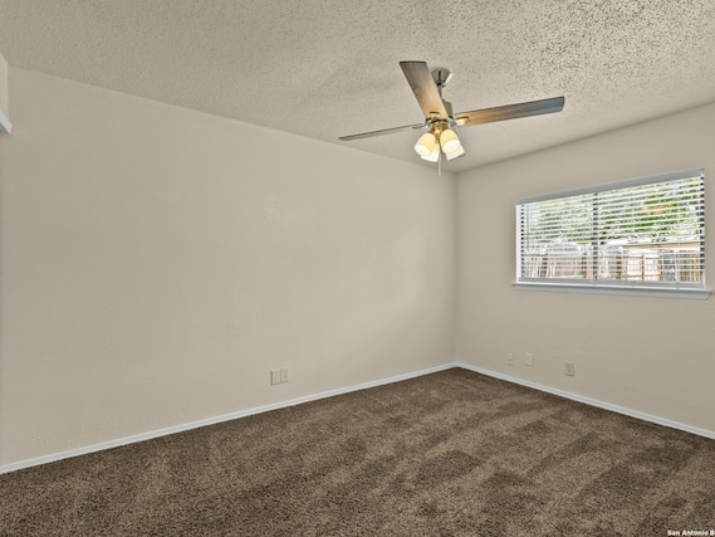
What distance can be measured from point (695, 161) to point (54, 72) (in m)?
4.42

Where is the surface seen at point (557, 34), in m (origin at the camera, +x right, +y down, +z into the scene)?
(1.04, -1.21, 1.96)

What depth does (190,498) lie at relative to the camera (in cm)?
209

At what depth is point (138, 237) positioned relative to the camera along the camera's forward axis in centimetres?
280

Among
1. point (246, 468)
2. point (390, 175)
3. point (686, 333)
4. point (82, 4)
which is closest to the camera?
point (82, 4)

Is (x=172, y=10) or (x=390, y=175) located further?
(x=390, y=175)

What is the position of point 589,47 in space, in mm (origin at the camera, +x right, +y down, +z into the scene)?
(1265, -1201, 2044)

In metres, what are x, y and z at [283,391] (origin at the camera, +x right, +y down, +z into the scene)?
(-0.65, 1.09, 3.44)

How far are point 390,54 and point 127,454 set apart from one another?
117 inches

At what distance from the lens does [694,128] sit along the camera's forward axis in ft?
9.04

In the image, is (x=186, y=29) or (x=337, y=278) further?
(x=337, y=278)

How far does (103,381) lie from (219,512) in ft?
4.34

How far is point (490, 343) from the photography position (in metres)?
4.33

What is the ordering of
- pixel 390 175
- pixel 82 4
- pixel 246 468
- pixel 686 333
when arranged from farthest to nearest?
pixel 390 175
pixel 686 333
pixel 246 468
pixel 82 4

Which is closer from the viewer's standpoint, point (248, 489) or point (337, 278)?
point (248, 489)

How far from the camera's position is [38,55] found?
2293 mm

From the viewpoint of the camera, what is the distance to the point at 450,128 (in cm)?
225

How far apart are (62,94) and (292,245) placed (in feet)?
6.05

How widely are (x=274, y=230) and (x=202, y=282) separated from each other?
734 millimetres

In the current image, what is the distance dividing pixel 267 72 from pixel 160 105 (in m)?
0.99

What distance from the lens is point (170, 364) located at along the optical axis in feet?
9.57

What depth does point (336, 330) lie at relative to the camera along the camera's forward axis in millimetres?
3760

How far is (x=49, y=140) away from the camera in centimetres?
252
